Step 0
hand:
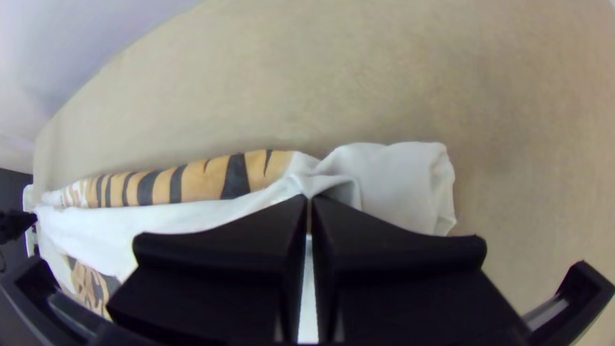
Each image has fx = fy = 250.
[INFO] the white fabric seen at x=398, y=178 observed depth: 0.11 meters
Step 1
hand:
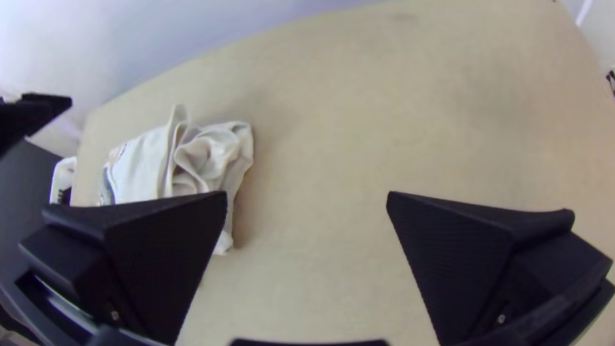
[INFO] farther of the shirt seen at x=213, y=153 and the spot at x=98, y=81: the spot at x=98, y=81
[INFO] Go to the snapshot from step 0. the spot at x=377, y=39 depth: 0.14 meters
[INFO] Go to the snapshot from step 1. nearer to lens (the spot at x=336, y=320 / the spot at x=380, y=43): the spot at x=336, y=320
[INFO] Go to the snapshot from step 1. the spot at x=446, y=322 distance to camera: 0.06 meters
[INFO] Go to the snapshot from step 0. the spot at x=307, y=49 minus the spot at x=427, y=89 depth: 0.02 meters
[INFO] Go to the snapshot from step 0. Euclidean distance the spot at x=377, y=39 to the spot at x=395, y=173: 0.09 meters
